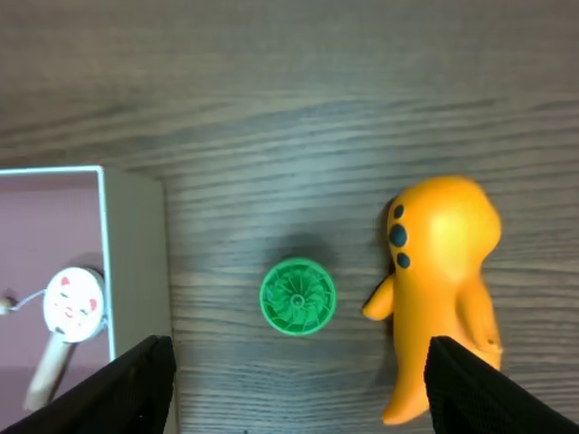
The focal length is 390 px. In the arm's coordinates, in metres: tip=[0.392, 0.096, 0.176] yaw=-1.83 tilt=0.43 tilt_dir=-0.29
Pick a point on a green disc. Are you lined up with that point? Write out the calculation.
Green disc: at (298, 297)
Where the gripper would land: (290, 269)
Error right in the image ≈ 0.005 m
Error up in the image ≈ -0.018 m
Image right, in the arm's axes = (cos(yaw), sin(yaw)) = (cos(-1.83), sin(-1.83)) = (-0.256, -0.967)
Image up, in the arm's axes = (-sin(yaw), cos(yaw)) = (0.967, -0.256)
Move = error right × image right + error up × image up = 0.005 × (-0.256, -0.967) + (-0.018) × (0.967, -0.256) = (-0.019, 0.000) m
New position = tip + move = (0.392, 0.096) + (-0.019, 0.000) = (0.373, 0.096) m
Length of the move = √((-0.019)² + 0.000²) = 0.019 m
Lined up (within 0.02 m)? 0.019 < 0.02, so yes
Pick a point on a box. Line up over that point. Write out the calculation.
Box: at (134, 229)
Where the gripper would land: (290, 269)
Error right in the image ≈ -0.091 m
Error up in the image ≈ 0.027 m
Image right, in the arm's axes = (cos(yaw), sin(yaw)) = (cos(-1.83), sin(-1.83)) = (-0.256, -0.967)
Image up, in the arm's axes = (-sin(yaw), cos(yaw)) = (0.967, -0.256)
Move = error right × image right + error up × image up = -0.091 × (-0.256, -0.967) + 0.027 × (0.967, -0.256) = (0.049, 0.081) m
New position = tip + move = (0.392, 0.096) + (0.049, 0.081) = (0.441, 0.177) m
Length of the move = √(0.049² + 0.081²) = 0.095 m
Lined up already (within 0.02 m)? 0.095 ≥ 0.02, so no
